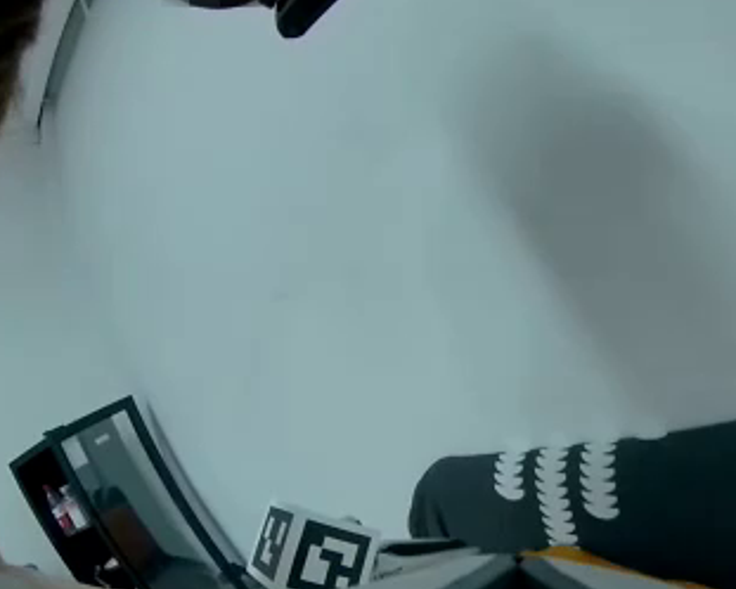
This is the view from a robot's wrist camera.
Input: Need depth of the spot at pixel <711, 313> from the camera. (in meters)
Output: 0.274 m
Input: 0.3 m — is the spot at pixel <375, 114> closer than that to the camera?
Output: nope
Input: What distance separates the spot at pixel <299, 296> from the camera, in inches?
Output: 27.4 in
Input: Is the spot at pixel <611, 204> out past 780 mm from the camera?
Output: nope
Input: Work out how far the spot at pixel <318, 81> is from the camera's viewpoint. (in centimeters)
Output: 59.4 cm
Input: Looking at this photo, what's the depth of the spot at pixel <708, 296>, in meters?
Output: 0.275 m
